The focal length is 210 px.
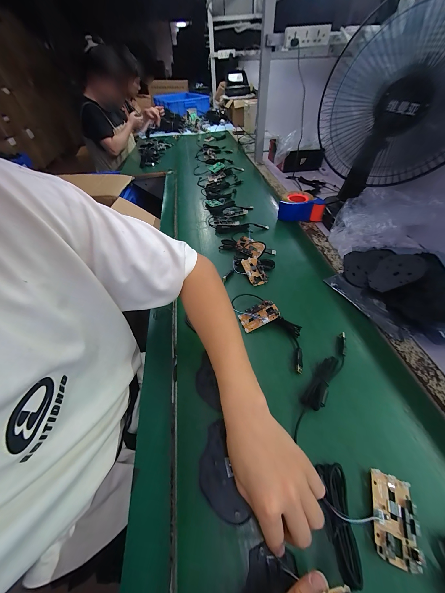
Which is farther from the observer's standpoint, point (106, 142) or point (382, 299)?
point (106, 142)

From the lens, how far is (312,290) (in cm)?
51.6

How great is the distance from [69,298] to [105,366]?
0.15 metres

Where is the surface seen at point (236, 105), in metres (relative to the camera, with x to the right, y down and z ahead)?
(0.122, -1.625, 1.821)

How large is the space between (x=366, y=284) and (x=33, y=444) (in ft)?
2.03

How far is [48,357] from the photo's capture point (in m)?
0.21

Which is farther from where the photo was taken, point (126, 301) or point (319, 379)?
point (319, 379)

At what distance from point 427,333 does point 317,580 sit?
16.17 inches

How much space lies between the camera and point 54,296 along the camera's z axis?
21.6 cm

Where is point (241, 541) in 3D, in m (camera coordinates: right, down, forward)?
(0.022, 0.282, 0.246)

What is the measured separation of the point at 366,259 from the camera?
537 mm

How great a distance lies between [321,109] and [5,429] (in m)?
0.83

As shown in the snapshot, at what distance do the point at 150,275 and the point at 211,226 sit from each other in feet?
1.65

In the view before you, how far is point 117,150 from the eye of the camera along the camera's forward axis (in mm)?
1459

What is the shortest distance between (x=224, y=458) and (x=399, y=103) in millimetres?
737

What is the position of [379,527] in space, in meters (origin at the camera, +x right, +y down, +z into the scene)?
(0.180, 0.265, 0.246)

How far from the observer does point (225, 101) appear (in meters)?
1.99

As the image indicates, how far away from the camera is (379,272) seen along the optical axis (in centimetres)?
48.9

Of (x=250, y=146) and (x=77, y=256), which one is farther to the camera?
(x=250, y=146)

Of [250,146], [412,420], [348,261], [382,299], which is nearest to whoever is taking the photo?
[412,420]

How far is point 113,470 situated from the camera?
1.145ft

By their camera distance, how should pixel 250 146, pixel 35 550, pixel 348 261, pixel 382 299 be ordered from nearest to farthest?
pixel 35 550, pixel 382 299, pixel 348 261, pixel 250 146

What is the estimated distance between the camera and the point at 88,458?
284 mm
